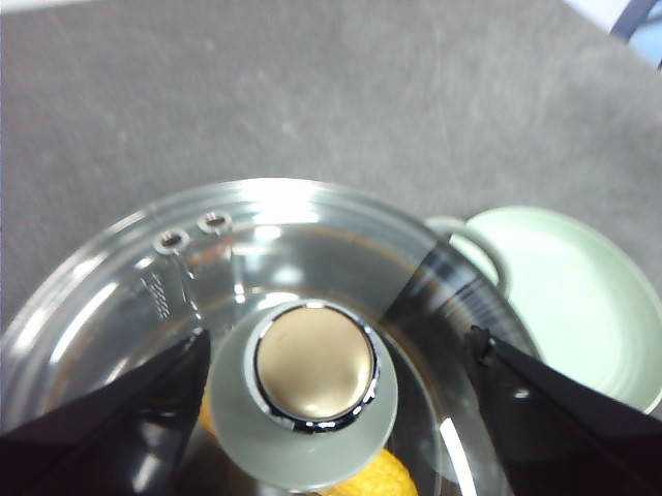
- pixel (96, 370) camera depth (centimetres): 23.1
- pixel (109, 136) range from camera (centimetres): 44.5
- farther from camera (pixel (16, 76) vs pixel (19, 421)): pixel (16, 76)
